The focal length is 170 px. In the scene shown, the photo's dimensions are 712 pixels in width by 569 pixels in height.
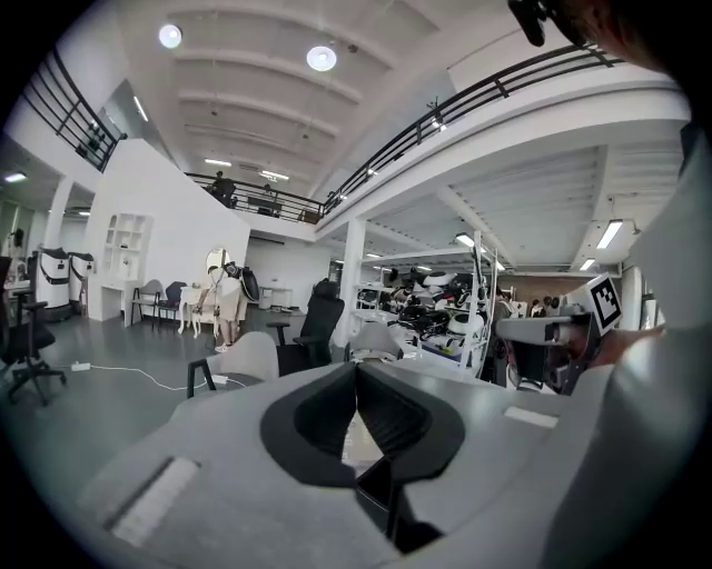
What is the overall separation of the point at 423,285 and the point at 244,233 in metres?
3.386

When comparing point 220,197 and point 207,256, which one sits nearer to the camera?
point 207,256

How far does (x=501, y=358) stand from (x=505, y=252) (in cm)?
449.5

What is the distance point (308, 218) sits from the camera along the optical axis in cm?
553.8

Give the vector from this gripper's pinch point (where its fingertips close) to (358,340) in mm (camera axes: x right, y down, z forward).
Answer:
(25, 541, 1517)

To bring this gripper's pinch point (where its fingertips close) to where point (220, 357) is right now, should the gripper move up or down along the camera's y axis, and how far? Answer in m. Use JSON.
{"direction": "down", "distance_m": 0.415}

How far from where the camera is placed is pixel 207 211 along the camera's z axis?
99.45 inches

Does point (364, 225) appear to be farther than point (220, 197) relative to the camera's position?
No

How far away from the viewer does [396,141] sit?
2508 millimetres

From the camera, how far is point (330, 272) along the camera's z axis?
6797mm

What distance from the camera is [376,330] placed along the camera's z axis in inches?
67.61

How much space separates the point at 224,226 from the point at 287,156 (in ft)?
17.886

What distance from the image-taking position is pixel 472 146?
3.809ft

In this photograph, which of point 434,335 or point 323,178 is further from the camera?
point 323,178

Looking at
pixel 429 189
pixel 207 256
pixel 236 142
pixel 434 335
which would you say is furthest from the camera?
pixel 236 142

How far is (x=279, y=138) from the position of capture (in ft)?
16.299

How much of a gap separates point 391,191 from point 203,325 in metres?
3.913

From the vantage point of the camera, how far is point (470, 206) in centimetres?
243.1

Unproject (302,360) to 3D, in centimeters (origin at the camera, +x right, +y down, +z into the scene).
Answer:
(-49.9, 74.1, 144.3)

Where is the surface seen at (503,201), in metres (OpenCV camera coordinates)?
(2.348, -1.273, 2.002)

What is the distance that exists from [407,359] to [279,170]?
29.832 ft

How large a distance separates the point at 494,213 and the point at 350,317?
10.781ft

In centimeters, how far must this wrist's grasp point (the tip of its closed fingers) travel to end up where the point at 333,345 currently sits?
330.9

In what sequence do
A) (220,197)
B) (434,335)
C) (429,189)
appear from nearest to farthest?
(434,335)
(429,189)
(220,197)

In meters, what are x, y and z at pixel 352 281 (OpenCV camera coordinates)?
(-0.063, 0.003, 3.047)

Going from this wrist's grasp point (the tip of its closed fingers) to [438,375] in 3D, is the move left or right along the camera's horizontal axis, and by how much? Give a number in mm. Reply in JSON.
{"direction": "right", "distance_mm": 444}

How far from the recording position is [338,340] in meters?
3.088
